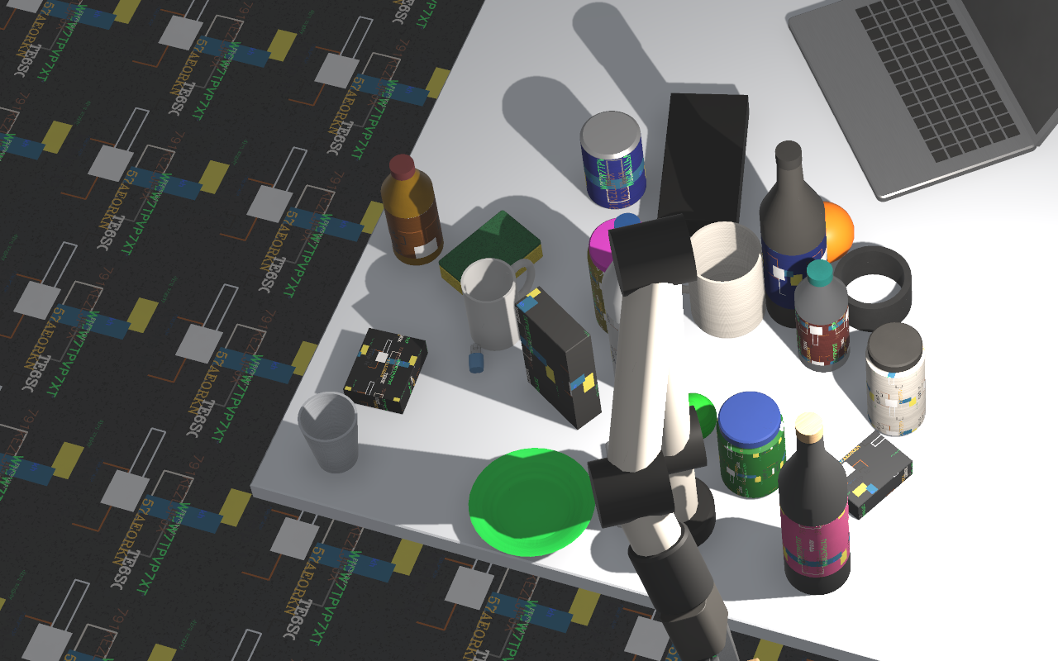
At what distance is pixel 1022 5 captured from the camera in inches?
177.28

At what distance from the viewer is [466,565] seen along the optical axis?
517.3 cm

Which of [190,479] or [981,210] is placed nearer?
[981,210]

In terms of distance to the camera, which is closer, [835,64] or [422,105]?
[835,64]

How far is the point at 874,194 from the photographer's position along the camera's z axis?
4.461 metres

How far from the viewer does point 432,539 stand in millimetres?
4257

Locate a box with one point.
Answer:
(558, 358)

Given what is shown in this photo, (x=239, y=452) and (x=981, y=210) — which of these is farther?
(x=239, y=452)

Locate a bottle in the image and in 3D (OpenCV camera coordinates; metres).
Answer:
(814,512), at (0.313, 0.200, 4.007)

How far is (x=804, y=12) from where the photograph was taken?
4623 millimetres

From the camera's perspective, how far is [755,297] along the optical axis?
4324 mm

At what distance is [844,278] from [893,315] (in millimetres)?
81

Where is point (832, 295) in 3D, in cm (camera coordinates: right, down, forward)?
(35.1, -4.1, 422.2)

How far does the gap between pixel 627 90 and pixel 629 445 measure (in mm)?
989

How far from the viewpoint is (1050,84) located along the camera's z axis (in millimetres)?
4451

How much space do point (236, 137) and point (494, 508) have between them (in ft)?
5.052

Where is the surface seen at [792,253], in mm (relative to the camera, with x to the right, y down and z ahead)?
(305, -90, 4237)

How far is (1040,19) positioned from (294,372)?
1.406m

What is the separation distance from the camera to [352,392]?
14.253 ft
